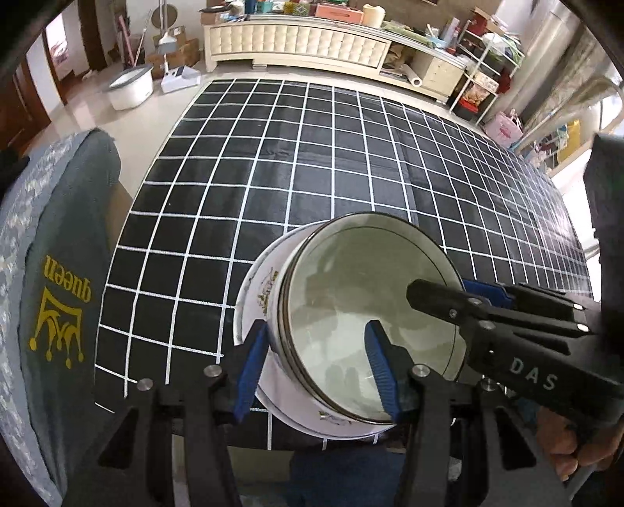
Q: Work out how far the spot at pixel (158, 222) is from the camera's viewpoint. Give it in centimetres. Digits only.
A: 22.6
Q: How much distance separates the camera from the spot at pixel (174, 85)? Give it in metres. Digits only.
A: 0.935
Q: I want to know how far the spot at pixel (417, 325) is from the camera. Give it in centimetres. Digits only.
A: 13.0
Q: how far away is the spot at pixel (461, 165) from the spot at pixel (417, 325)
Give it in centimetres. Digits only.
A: 38.0
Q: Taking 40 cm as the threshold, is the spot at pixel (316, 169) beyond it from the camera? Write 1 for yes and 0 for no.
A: 0
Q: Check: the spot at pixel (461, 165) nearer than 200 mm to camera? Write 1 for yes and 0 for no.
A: 0
